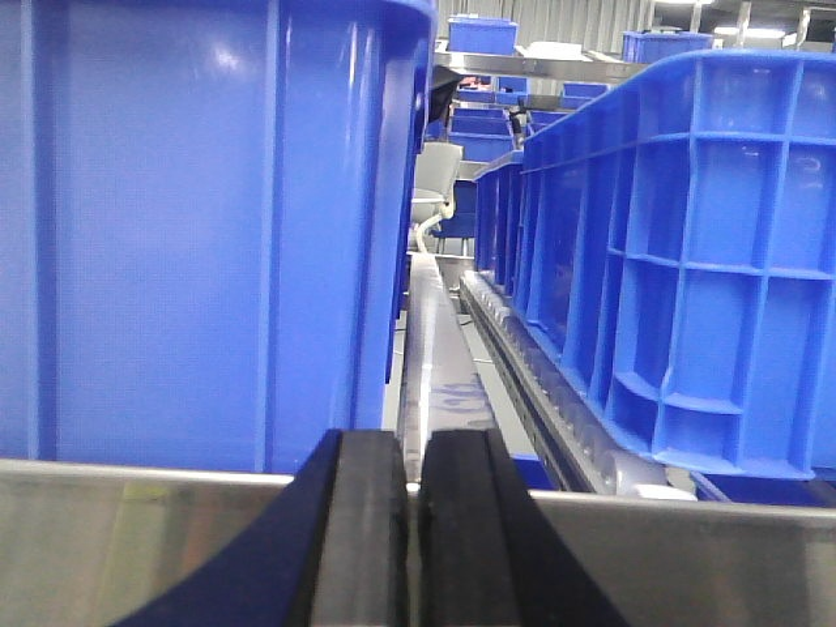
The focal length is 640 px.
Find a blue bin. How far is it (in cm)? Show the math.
Location: (681, 203)
Edge pixels: (675, 58), (675, 464)
Size in pixels = 464 − 58 = 406 px
Real size ≈ 16.1 cm
Depth = focal length × real size / size in pixels = 640 × 16.1 / 406 = 25.4 cm
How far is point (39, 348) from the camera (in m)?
0.211
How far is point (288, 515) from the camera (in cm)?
8.6
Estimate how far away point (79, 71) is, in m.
0.198
